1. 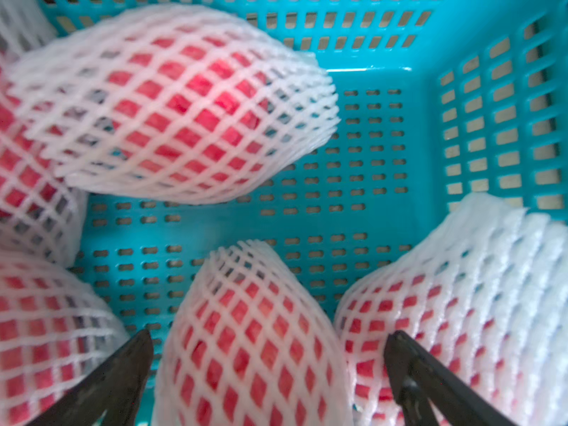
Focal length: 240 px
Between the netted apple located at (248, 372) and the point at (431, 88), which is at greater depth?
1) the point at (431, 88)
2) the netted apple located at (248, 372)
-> 1)
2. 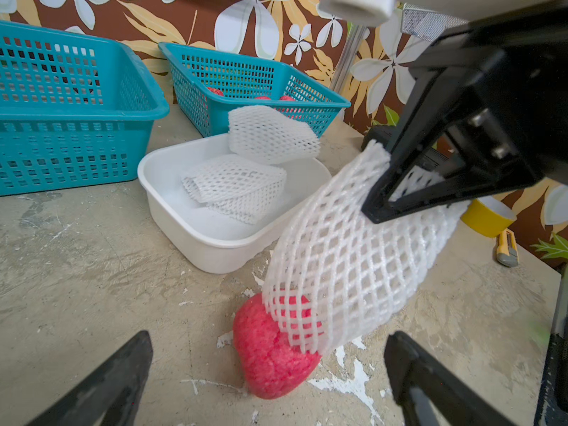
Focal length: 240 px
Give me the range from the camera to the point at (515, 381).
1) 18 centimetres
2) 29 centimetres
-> 2)
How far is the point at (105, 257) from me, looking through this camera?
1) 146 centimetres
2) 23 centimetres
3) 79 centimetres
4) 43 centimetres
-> 2)
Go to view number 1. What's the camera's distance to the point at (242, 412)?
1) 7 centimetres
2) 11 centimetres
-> 1)
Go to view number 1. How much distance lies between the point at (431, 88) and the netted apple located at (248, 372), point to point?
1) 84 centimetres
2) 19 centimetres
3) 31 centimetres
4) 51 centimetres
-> 2)
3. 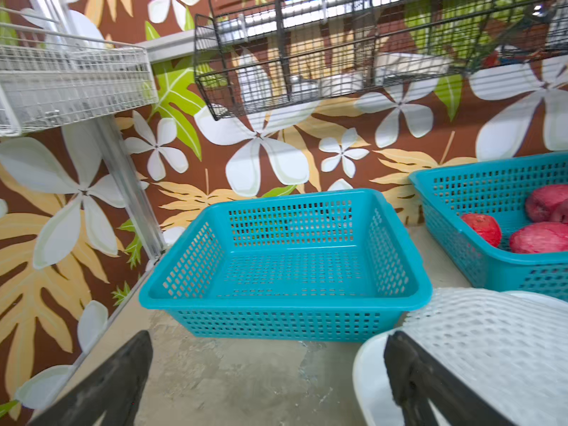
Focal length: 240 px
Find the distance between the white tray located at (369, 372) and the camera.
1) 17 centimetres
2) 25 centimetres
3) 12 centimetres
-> 2)
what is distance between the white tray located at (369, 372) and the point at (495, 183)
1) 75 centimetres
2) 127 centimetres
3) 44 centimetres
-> 3)
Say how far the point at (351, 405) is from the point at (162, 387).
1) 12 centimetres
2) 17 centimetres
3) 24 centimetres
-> 3)
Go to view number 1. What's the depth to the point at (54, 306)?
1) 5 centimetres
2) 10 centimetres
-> 2)
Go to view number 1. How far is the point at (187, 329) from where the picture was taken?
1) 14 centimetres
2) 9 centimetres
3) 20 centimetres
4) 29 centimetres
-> 2)
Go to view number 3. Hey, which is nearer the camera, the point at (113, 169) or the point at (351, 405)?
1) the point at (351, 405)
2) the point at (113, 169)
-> 1)
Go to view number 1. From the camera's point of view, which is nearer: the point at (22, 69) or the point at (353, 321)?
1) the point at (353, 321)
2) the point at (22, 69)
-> 2)
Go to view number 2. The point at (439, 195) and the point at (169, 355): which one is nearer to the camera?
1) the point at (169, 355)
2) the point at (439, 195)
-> 2)
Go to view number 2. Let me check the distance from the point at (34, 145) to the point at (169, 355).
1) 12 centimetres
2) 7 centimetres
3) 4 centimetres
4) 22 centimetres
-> 4)
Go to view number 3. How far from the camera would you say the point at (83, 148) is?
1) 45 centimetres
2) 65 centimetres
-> 1)
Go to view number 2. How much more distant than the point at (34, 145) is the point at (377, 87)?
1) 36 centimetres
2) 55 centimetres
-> 2)
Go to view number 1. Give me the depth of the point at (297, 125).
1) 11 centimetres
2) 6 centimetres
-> 1)
